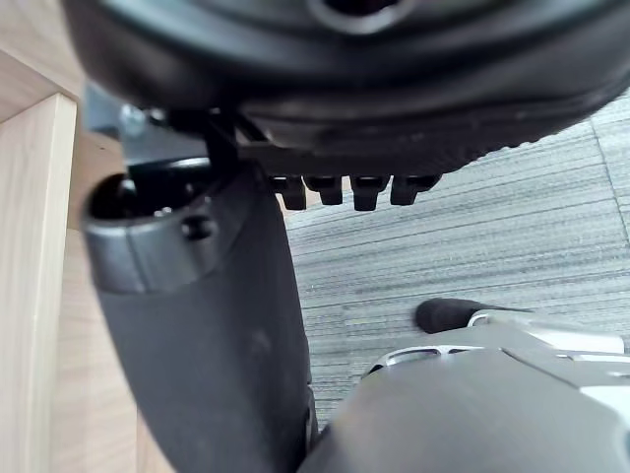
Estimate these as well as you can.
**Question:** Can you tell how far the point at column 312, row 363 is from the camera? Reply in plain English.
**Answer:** The camera sees the point at column 312, row 363 at a depth of 599mm.

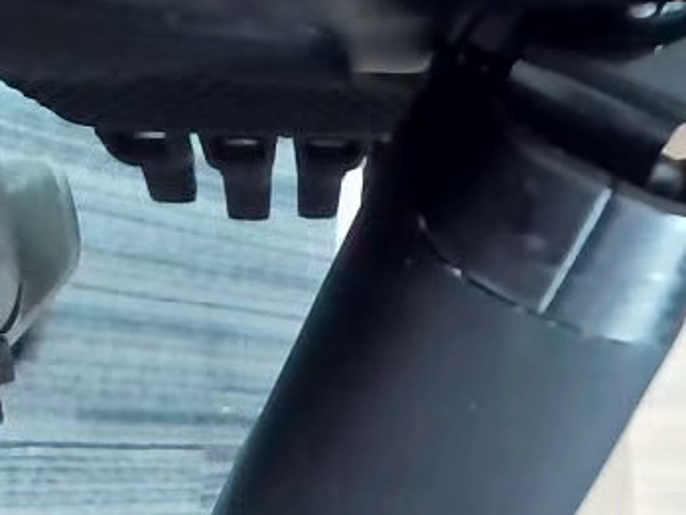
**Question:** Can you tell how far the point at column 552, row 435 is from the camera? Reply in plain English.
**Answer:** The camera sees the point at column 552, row 435 at a depth of 53mm.

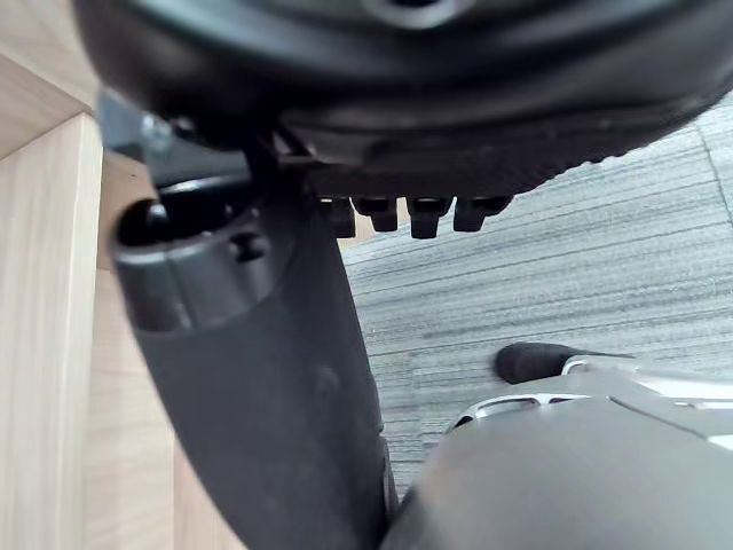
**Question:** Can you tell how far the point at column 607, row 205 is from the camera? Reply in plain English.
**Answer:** The camera sees the point at column 607, row 205 at a depth of 541mm.

